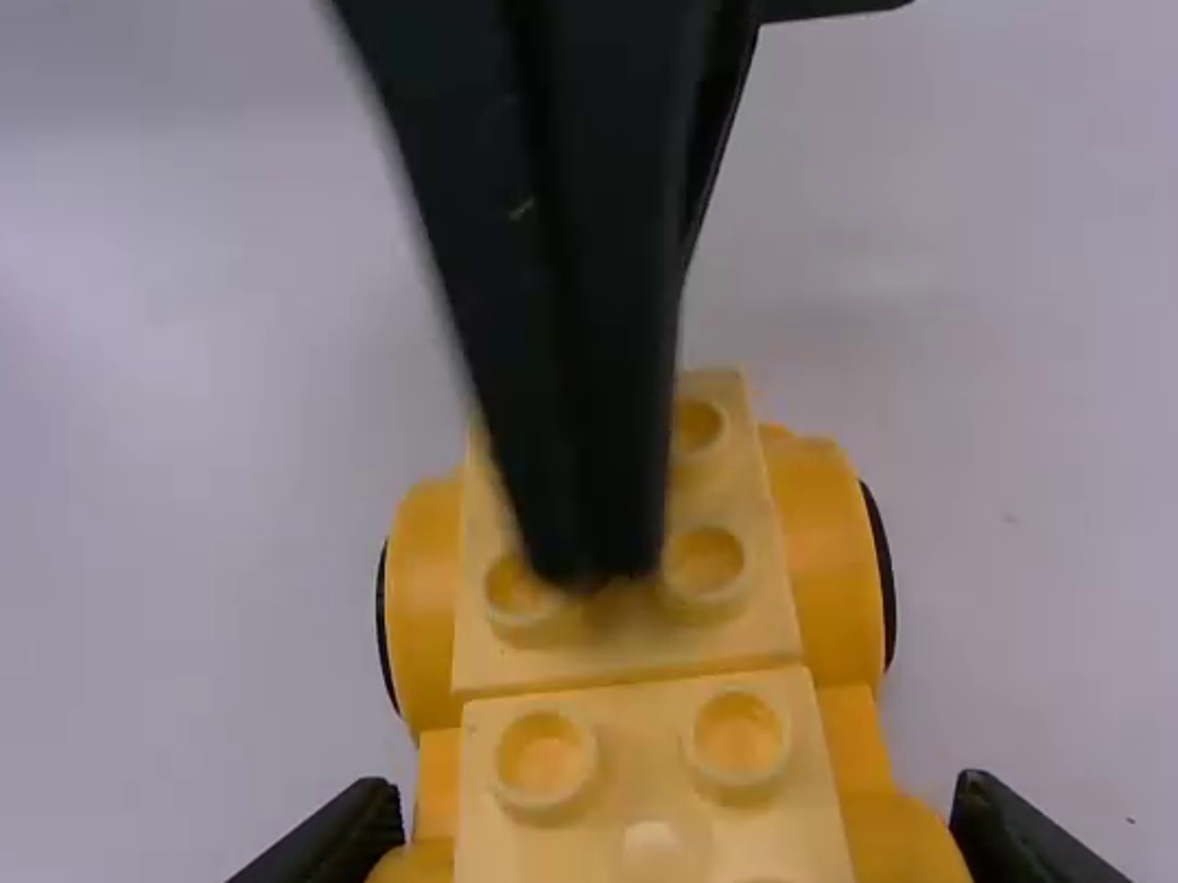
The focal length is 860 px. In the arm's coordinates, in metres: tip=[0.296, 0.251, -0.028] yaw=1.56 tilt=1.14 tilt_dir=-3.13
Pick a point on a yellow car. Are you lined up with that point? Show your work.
Yellow car: at (645, 744)
Where the gripper would land if lowered vertically: (673, 824)
Error right in the image ≈ -0.001 m
Error up in the image ≈ -0.003 m
Image right, in the arm's axes = (cos(yaw), sin(yaw)) = (cos(1.56), sin(1.56)) = (0.011, 1.000)
Image up, in the arm's axes = (-sin(yaw), cos(yaw)) = (-1.000, 0.011)
Move = error right × image right + error up × image up = -0.001 × (0.011, 1.000) + (-0.003) × (-1.000, 0.011) = (0.003, -0.001) m
New position = tip + move = (0.296, 0.251) + (0.003, -0.001) = (0.299, 0.250) m
Distance to move = √(0.003² + (-0.001)²) = 0.003 m
Lined up (within 0.02 m)? 0.003 < 0.02, so yes
